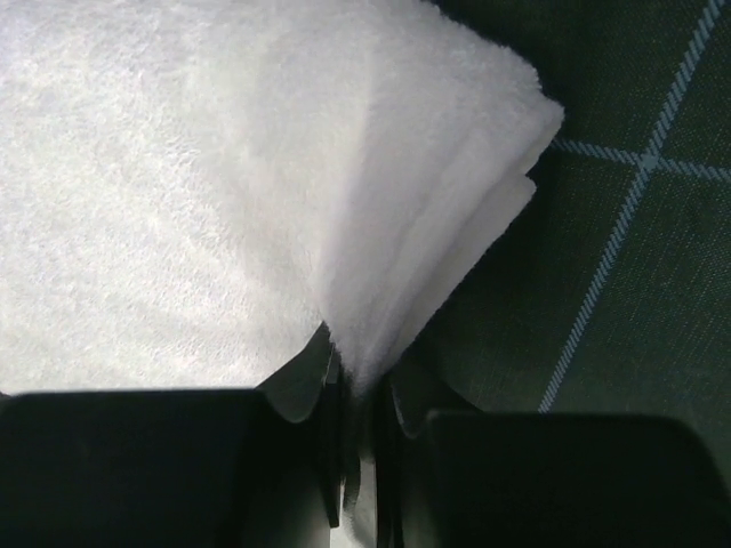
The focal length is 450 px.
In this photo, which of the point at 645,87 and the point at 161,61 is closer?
the point at 645,87

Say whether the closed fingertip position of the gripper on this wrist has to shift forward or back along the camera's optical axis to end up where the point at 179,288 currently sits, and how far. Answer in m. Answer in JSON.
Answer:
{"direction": "forward", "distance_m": 0.019}

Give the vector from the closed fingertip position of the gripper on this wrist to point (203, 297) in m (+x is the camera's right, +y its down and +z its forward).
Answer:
(-0.058, -0.009, 0.018)

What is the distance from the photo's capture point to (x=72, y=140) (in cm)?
16.3

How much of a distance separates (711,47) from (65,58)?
18.3 cm

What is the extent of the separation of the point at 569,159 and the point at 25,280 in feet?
0.733

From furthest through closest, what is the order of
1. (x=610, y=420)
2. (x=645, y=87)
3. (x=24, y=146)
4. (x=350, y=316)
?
(x=24, y=146) → (x=350, y=316) → (x=645, y=87) → (x=610, y=420)

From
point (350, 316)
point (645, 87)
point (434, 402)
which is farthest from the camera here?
point (350, 316)

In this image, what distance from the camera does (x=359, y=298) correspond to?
0.132 m

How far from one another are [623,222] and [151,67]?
0.146 meters

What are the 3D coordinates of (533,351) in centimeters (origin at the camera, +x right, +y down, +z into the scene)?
(5.1, 2.4, 13.8)

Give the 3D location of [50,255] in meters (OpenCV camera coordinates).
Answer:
(-0.134, -0.008, 0.187)

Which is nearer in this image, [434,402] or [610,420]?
[610,420]

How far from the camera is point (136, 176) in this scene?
0.159 metres

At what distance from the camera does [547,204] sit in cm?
11.9

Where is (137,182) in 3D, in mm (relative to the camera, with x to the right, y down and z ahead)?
(-82, -33, 159)

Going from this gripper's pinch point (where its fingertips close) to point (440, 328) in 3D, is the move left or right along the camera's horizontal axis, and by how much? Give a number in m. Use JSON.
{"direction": "right", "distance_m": 0.027}

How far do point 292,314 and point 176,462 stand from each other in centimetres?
12.5

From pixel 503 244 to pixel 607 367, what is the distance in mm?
47

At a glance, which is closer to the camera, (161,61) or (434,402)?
(434,402)

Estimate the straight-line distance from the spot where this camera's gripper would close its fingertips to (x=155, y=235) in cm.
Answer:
8.4

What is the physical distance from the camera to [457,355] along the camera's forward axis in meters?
0.150

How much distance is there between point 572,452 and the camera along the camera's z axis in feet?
0.105

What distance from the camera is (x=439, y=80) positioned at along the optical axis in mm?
112

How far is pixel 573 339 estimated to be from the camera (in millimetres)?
131

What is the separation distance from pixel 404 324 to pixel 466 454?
9.1 cm

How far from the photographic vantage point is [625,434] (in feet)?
0.108
